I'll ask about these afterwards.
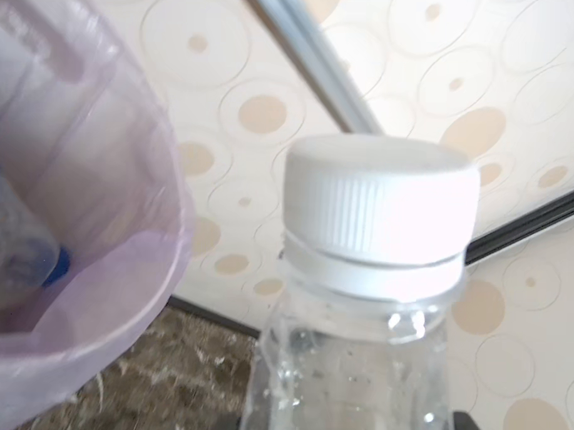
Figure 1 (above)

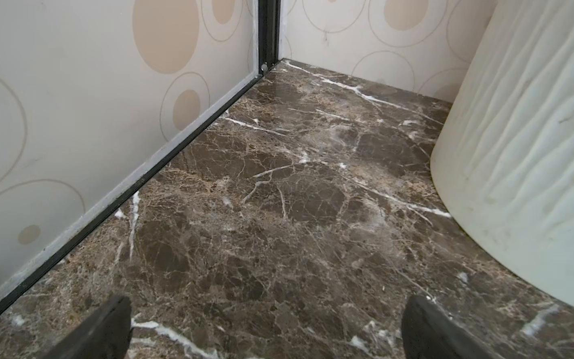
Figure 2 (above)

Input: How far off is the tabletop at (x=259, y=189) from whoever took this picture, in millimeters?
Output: 277 millimeters.
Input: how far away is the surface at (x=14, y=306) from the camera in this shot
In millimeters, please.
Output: 187 millimeters.
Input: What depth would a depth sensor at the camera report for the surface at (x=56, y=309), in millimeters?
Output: 189 millimeters.
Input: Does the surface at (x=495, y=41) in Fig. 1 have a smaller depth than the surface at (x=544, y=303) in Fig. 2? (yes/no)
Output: No.
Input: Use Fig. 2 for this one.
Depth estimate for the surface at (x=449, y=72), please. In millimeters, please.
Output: 422 millimeters.
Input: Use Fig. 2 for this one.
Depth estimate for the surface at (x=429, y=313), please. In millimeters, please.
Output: 89 millimeters.
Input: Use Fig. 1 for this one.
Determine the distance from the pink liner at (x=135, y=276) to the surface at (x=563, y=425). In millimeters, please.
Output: 743 millimeters.
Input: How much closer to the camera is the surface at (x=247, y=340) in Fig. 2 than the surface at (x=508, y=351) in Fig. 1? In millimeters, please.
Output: 554 millimeters.
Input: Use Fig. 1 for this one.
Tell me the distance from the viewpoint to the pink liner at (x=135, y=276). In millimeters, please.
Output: 251 millimeters.
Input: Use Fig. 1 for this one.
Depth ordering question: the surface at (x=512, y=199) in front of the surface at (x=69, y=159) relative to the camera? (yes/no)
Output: No.
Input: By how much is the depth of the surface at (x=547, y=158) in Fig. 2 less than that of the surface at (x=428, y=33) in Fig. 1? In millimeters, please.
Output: 266 millimeters.
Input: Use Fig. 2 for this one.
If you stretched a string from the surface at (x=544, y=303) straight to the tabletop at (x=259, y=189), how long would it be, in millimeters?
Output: 241 millimeters.
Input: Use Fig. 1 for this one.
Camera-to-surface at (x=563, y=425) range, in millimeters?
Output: 658 millimeters.
